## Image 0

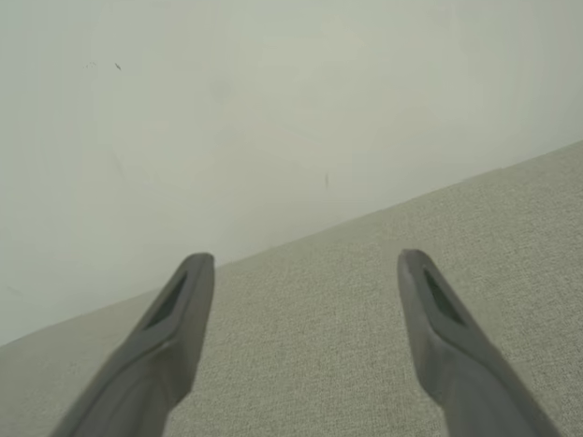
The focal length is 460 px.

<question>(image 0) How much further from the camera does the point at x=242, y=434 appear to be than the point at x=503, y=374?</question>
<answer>20.1 centimetres</answer>
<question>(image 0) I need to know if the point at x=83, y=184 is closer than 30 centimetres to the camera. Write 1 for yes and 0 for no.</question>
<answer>0</answer>
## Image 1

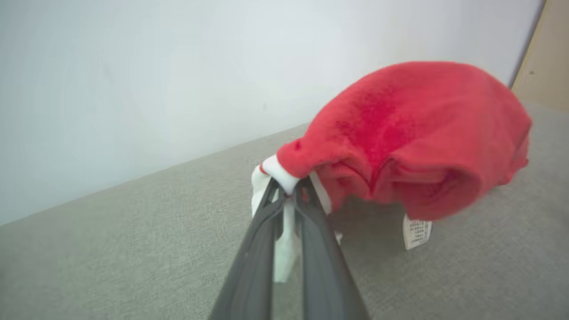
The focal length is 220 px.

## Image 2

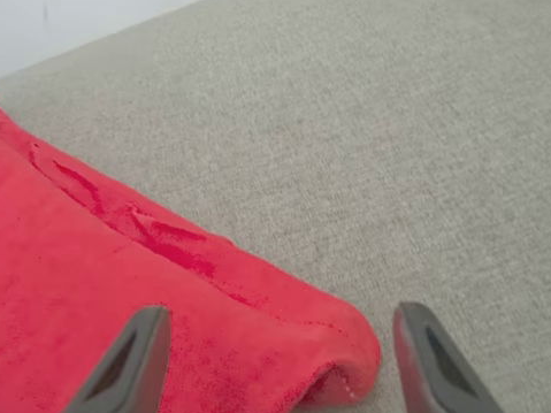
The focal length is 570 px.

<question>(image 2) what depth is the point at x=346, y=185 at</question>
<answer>21.6 centimetres</answer>
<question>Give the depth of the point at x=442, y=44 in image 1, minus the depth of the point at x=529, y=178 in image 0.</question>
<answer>28.6 centimetres</answer>
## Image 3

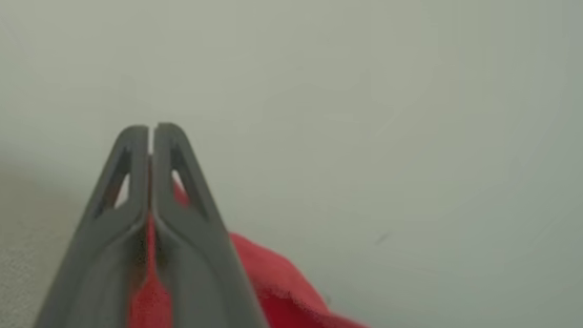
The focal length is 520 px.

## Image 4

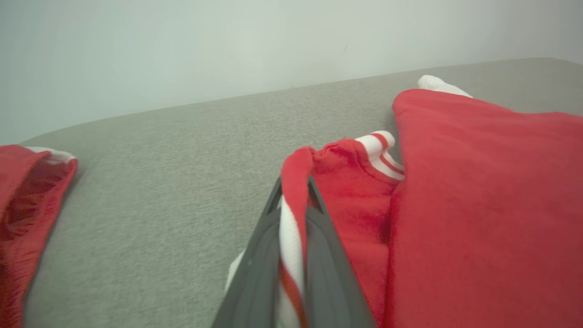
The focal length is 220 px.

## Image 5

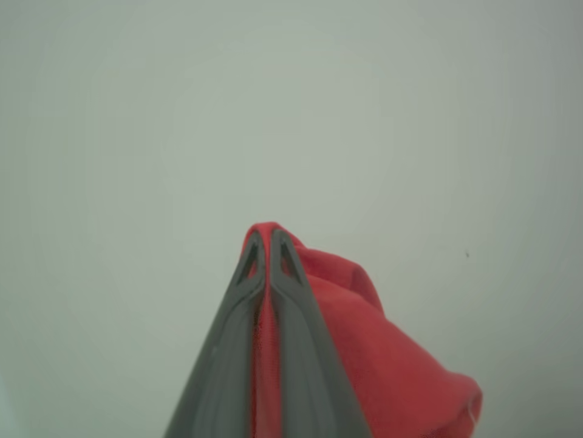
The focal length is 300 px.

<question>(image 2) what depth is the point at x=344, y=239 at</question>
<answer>19.7 centimetres</answer>
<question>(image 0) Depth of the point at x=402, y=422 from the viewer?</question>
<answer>22.8 centimetres</answer>
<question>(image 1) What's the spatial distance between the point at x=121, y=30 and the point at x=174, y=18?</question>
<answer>9.2 centimetres</answer>
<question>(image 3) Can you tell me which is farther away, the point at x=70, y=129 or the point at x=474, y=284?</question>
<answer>the point at x=70, y=129</answer>
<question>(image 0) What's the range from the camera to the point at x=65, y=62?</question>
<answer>64.2 centimetres</answer>
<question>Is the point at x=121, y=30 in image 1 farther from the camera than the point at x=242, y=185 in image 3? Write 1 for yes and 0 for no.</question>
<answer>0</answer>
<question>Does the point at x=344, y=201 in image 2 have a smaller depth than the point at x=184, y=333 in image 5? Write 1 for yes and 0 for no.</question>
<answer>1</answer>
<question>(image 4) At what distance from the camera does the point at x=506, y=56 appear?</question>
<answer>56.4 centimetres</answer>
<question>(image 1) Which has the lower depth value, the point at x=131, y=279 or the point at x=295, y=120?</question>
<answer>the point at x=131, y=279</answer>
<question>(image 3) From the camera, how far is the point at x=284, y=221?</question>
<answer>55.6 centimetres</answer>
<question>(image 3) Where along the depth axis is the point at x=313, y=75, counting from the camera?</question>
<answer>48.3 centimetres</answer>
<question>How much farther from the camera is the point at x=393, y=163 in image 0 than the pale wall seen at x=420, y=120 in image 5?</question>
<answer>19.4 centimetres</answer>
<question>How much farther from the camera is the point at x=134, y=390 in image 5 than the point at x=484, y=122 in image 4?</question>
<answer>34.1 centimetres</answer>
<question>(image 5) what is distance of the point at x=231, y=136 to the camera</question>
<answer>46.1 centimetres</answer>
